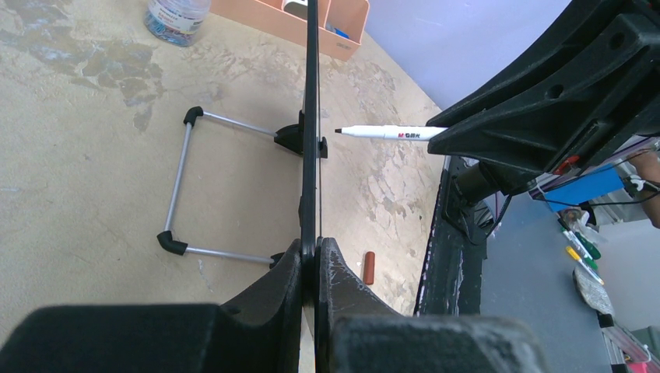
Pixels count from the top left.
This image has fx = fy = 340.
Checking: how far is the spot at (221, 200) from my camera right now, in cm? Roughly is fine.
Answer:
Estimated at 33 centimetres.
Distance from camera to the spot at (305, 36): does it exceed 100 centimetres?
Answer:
no
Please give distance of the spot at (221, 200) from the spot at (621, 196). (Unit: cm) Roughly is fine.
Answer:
approx 93 centimetres
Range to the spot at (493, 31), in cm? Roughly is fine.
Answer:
Roughly 70 centimetres from the viewpoint.
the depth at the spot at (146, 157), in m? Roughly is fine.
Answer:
It's 0.30 metres away.
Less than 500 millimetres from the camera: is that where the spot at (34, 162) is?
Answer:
yes
